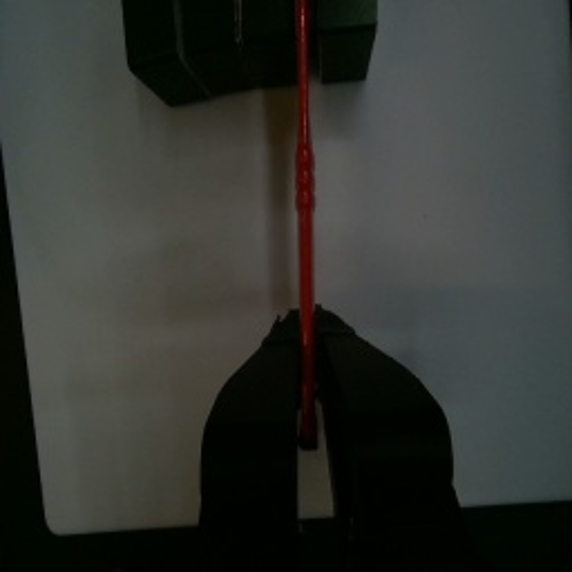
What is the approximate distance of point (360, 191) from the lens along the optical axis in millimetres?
159

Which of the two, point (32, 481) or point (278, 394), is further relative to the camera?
point (32, 481)

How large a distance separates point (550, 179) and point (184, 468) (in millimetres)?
196

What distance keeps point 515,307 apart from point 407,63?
3.72 inches

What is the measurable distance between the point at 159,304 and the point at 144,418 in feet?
0.144

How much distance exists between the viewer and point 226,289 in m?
0.166

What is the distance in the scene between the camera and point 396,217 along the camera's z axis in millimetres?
158

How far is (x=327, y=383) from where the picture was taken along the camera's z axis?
0.331 feet

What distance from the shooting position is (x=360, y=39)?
12.5 centimetres

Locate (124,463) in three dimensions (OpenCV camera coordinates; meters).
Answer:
(-0.083, 0.067, 0.175)

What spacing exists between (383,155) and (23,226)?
0.181 meters

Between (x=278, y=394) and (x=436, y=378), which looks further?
(x=436, y=378)

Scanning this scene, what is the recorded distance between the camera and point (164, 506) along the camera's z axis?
0.174 metres

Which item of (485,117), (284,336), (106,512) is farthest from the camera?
(106,512)

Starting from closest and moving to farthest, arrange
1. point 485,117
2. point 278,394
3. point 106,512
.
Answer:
point 278,394 → point 485,117 → point 106,512

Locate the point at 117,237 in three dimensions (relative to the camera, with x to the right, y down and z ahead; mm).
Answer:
(-84, -18, 171)

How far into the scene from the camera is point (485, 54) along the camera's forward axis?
5.95 inches

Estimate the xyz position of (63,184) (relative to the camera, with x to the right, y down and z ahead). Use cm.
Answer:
(-11.3, -3.9, 17.3)

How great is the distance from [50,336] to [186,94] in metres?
0.115

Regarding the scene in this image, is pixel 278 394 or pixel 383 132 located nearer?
pixel 278 394

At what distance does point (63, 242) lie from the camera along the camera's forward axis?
0.174m

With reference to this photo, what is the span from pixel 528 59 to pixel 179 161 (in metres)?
0.159

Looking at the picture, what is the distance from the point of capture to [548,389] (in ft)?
0.507
